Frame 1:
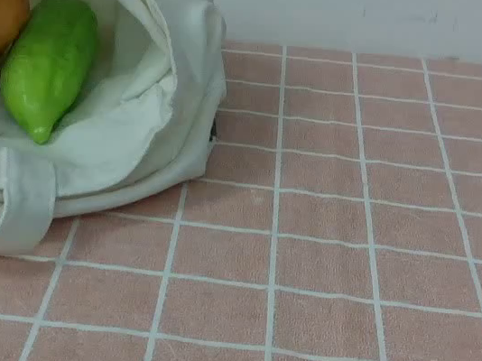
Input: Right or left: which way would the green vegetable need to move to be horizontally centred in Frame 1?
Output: right
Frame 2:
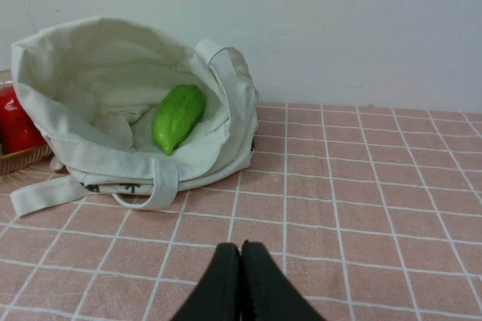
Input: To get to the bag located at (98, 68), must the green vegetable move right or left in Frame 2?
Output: left
